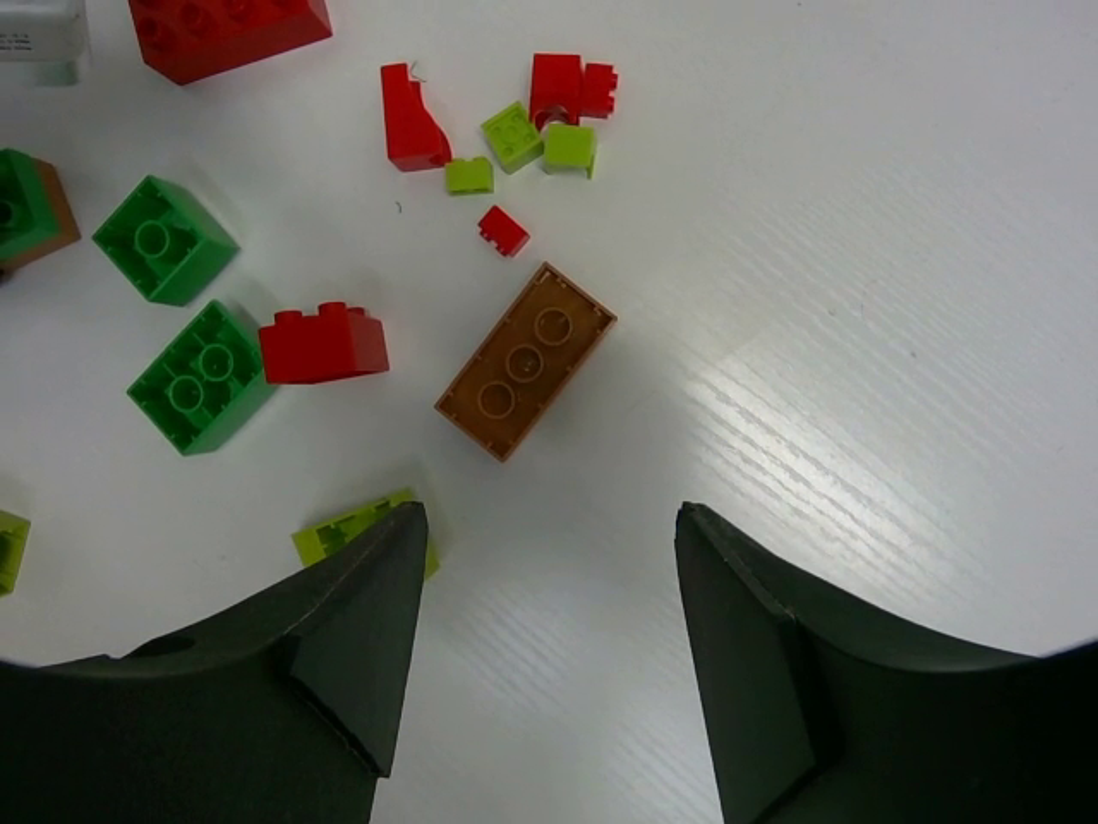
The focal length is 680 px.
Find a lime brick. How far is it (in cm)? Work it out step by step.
Location: (517, 145)
Edge pixels: (499, 113), (527, 163)
Apparent span = √((527 − 499)² + (163 − 113)²) = 57 px
Physical span ≈ 1.9 cm
Distance from the camera = focal length × physical span ÷ apparent span = 680 × 1.9 ÷ 57 = 22.7 cm
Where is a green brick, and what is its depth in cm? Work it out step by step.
Location: (162, 239)
Edge pixels: (128, 279), (201, 206)
Apparent span = √((201 − 128)² + (279 − 206)²) = 103 px
Physical span ≈ 3.6 cm
Distance from the camera = focal length × physical span ÷ apparent span = 680 × 3.6 ÷ 103 = 23.8 cm
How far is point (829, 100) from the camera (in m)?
0.228
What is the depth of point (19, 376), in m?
0.265
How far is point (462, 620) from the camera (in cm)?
25.1
